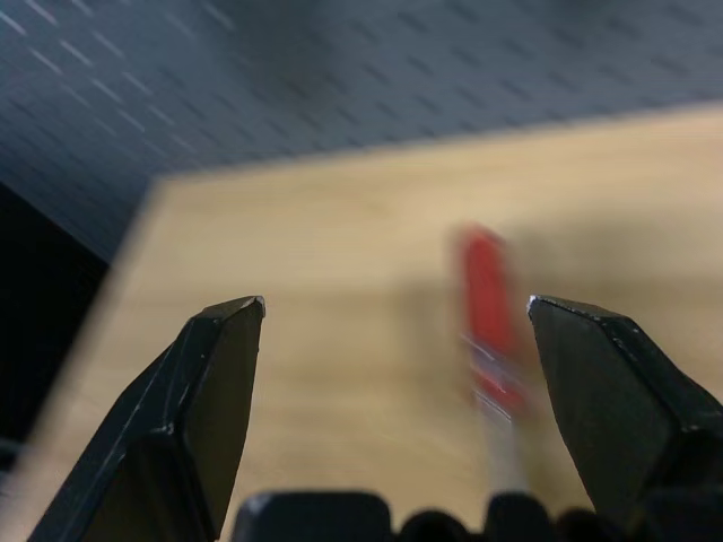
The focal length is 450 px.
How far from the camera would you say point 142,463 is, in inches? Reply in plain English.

The z-distance from the camera to point 142,463 is 2.4 inches.

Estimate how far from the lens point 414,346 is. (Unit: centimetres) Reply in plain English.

Point 414,346 sits 20.1 centimetres from the camera.

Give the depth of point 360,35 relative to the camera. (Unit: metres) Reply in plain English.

Looking through the camera, point 360,35 is about 0.222 metres away.

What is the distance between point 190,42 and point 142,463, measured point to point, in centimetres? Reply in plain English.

A string stretched from point 190,42 to point 142,463 would measure 24.2 centimetres.

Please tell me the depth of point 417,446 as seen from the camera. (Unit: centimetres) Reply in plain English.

The distance between the lens and point 417,446 is 17.9 centimetres.

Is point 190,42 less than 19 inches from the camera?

yes

